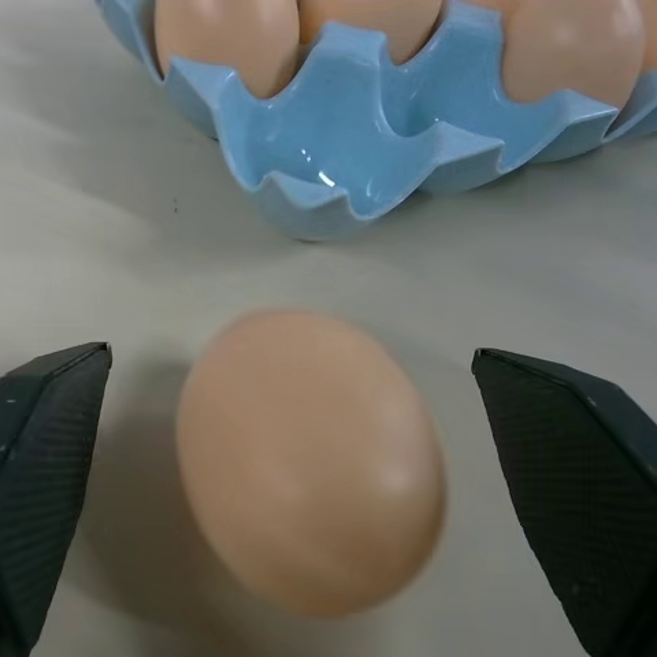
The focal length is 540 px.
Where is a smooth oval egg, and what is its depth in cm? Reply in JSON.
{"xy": [311, 460], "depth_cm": 7.0}
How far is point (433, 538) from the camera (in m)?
0.074
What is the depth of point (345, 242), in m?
0.143
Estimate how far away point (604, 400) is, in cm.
7.1
